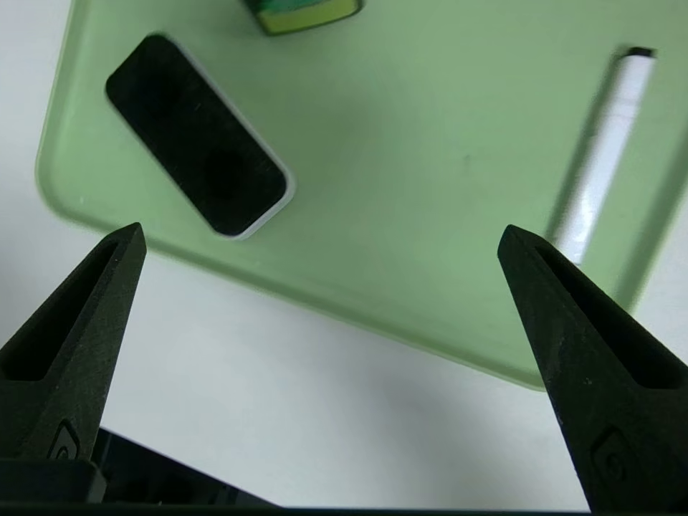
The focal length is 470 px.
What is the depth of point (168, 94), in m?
0.273
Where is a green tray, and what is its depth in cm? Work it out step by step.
Location: (415, 102)
Endpoints: (42, 193), (680, 193)
Apparent size = 680 - 42 = 638 px
Real size ~ 39.4 cm
Depth = focal length * real size / apparent size = 470 * 39.4 / 638 = 29.0 cm
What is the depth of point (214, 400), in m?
0.322
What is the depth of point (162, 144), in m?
0.277
